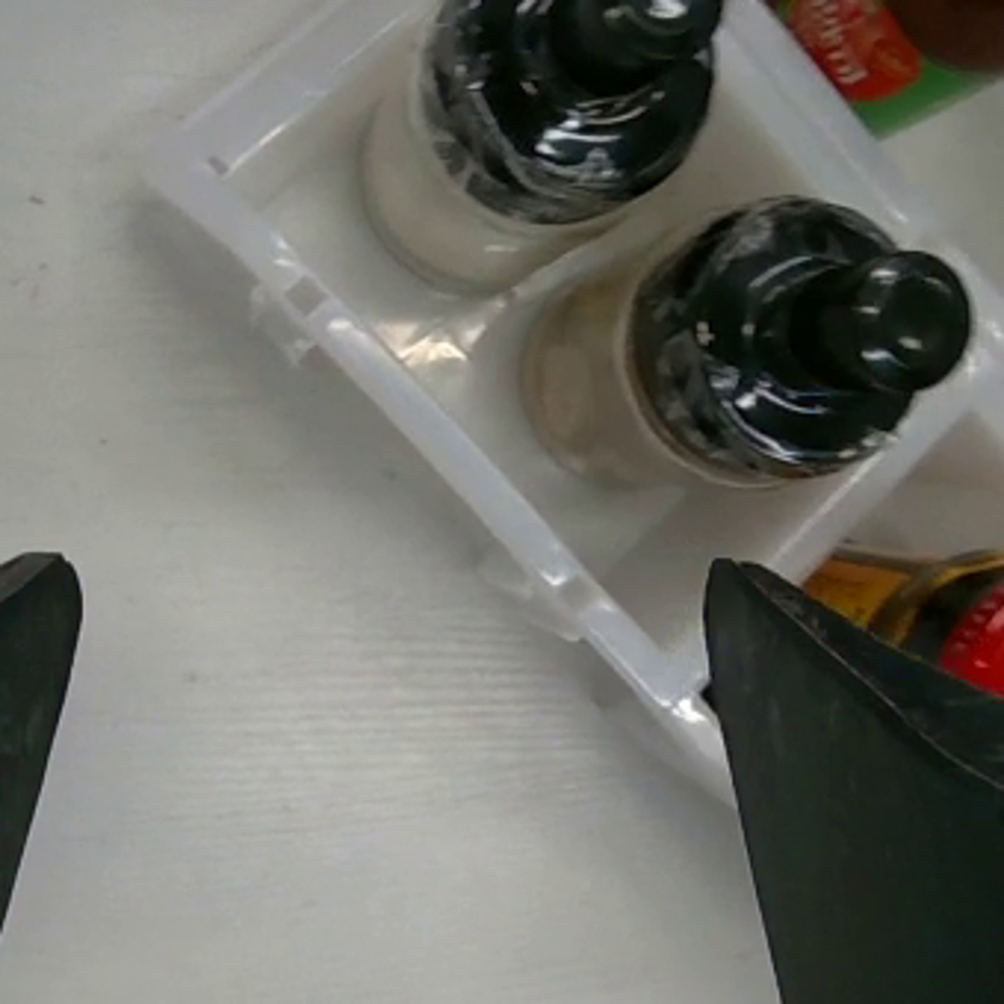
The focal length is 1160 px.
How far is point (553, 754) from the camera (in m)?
0.344
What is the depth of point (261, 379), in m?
0.324
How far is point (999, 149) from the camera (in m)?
0.370
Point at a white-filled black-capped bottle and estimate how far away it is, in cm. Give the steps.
Position in the image: (556, 95)
Opposite edges: (429, 29), (672, 170)
Apparent span = sqrt((672 - 429)**2 + (170 - 29)**2) = 281 px
Physical span ~ 5.5 cm
Depth = focal length * physical span / apparent span = 1160 * 5.5 / 281 = 22.7 cm
